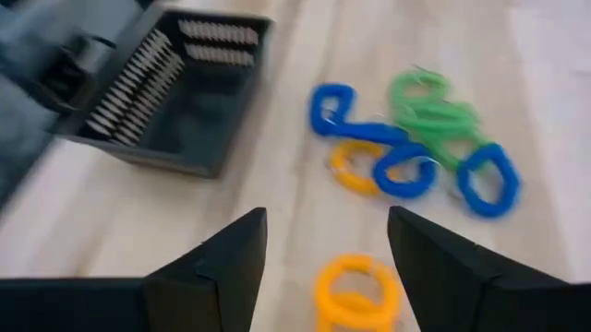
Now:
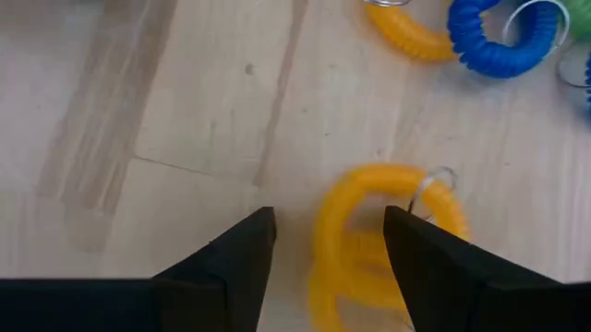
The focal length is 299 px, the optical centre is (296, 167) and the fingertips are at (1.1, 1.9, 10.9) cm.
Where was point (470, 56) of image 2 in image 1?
[388, 189]
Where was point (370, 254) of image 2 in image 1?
[349, 302]
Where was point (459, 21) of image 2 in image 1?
[379, 175]
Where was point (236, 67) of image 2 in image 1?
[273, 210]
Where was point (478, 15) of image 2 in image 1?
[384, 170]
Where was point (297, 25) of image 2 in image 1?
[302, 185]
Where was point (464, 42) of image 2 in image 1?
[383, 184]
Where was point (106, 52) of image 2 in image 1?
[213, 207]
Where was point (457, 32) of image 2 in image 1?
[380, 180]
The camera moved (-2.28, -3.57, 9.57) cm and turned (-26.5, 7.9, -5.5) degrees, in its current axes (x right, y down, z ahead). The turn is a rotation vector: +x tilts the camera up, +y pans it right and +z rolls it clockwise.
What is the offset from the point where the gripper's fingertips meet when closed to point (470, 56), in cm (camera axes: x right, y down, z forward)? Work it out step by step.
In image 1: (388, 189)
Lens distortion: small
Corrected for the turn = (388, 189) rotated by (26.5, -7.9, 5.5) degrees = (353, 54)
Disparity in x = 353 - 470 = -117 px
Pixels from centre = 353 - 296 = 57 px
Depth = (focal length × move right - pixels from centre × move ahead) / disparity = (299 × (-2.28) - 57 × 9.57) / (-117) = (-681.72 - 545.49) / (-117) = -1227.21 / (-117) = 10.5 cm
Right of the camera = (x - centre x) × depth / focal length = (470 - 296) × 10.5 / 299 = 6.1 cm
Down from the camera = (y - centre y) × depth / focal length = (56 - 167) × 10.5 / 299 = -3.9 cm
Offset = (right, down, depth) - fingertips = (6.1, -3.9, 10.5) - (1.1, 1.9, 10.9) = (5.0, -5.8, -0.4) cm
Between the fingers? no
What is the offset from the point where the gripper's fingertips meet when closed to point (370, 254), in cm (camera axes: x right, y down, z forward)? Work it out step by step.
In image 1: (349, 302)
Lens distortion: small
Corrected for the turn = (349, 302) rotated by (26.5, -7.9, 5.5) degrees = (298, 157)
Disparity in y = 157 - 254 = -97 px
Pixels from centre = 157 - 167 = -10 px
Depth = (focal length × move down - pixels from centre × move ahead) / disparity = (299 × (-3.57) - (-10) × 9.57) / (-97) = (-1067.43 - (-95.7)) / (-97) = -971.73 / (-97) = 10.0 cm
Right of the camera = (x - centre x) × depth / focal length = (370 - 296) × 10.0 / 299 = 2.5 cm
Down from the camera = (y - centre y) × depth / focal length = (254 - 167) × 10.0 / 299 = 2.9 cm
Offset = (right, down, depth) - fingertips = (2.5, 2.9, 10.0) - (1.1, 1.9, 10.9) = (1.4, 1.0, -0.9) cm
Between the fingers? yes
